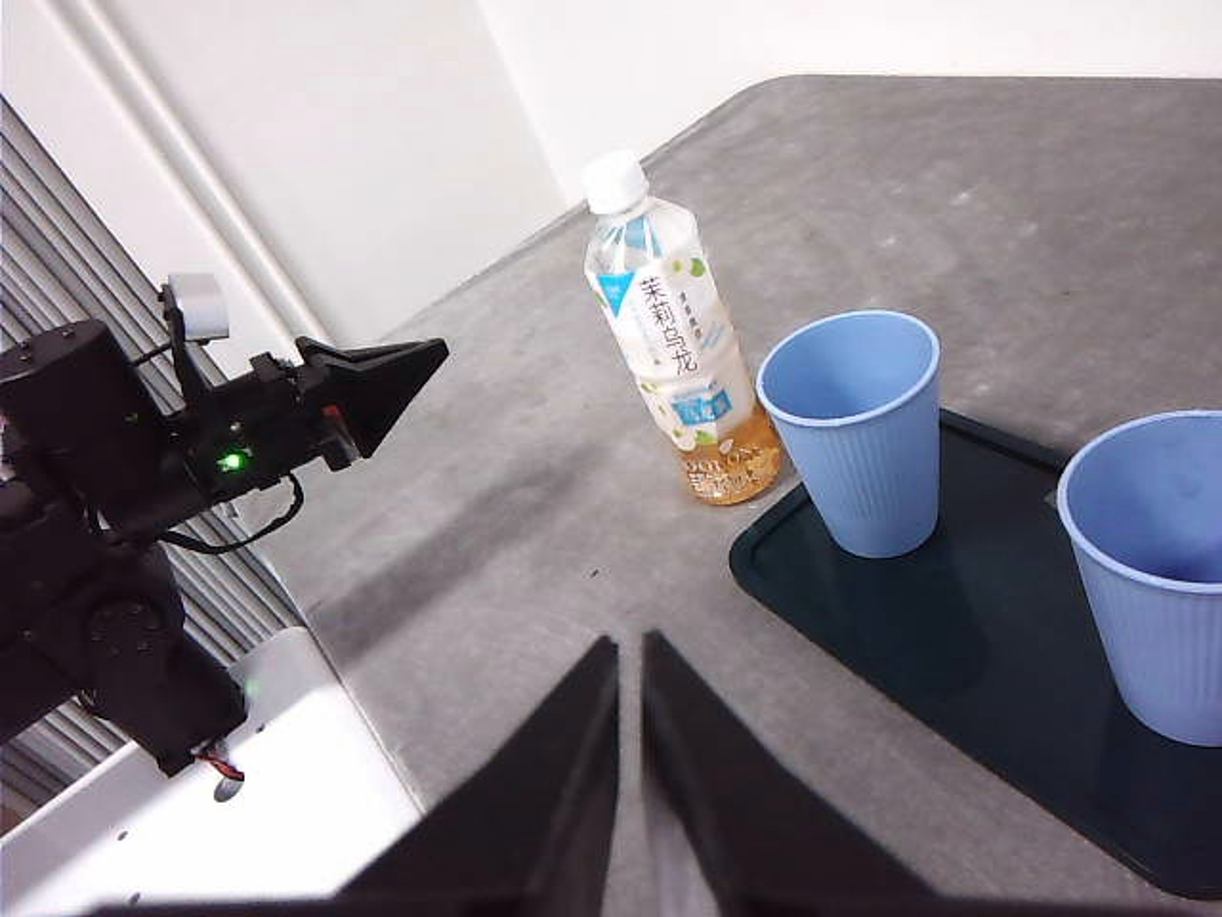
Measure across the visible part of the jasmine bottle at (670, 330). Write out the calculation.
Actual span ≈ 5.7 cm
Edges: (621, 350), (726, 309)
Span in pixels = sqrt((726 - 621)^2 + (350 - 309)^2) = 113 px
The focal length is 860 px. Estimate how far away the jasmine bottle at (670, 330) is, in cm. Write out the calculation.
Depth = focal length * actual span / span in pixels = 860 * 5.7 / 113 = 43.4 cm
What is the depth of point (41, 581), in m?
0.412
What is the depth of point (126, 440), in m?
0.410
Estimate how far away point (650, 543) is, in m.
0.517
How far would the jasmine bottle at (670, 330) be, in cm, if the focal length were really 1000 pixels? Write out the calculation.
Depth = focal length * actual span / span in pixels = 1000 * 5.7 / 113 = 50.4 cm
